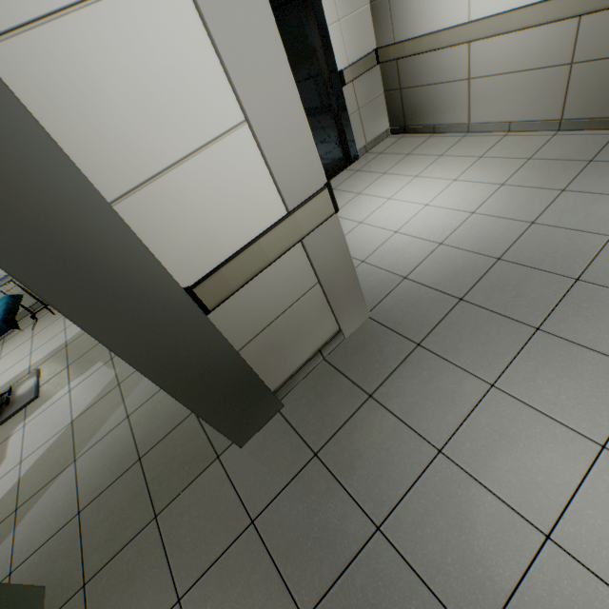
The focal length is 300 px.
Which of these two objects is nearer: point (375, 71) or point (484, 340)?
point (484, 340)

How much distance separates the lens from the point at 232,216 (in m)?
1.49

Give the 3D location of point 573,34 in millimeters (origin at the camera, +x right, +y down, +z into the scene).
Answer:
(2445, -2454, 2770)

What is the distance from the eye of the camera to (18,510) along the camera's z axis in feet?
7.84

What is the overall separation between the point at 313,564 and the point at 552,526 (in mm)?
1085

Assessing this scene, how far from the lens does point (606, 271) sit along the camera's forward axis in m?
2.00

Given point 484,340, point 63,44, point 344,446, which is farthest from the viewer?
point 484,340

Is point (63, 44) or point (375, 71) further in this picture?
point (375, 71)

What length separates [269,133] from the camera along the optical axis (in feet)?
4.66

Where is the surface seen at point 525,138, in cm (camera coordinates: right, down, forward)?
(249, -187, 343)

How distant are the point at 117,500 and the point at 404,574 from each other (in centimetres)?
193

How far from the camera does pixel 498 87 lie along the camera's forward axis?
345 centimetres

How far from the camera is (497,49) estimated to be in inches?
128

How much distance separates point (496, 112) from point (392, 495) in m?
4.27

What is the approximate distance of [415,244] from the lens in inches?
113

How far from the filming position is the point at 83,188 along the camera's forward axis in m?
1.06

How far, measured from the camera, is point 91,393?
10.1ft

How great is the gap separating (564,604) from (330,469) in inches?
41.4

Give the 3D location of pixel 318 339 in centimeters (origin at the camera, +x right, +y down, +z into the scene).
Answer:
(10, 25, 223)

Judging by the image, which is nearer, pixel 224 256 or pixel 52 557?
pixel 224 256

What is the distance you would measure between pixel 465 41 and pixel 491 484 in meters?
4.30

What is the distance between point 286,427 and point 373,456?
23.7 inches

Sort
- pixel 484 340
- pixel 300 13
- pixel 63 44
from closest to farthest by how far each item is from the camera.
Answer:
pixel 63 44
pixel 484 340
pixel 300 13
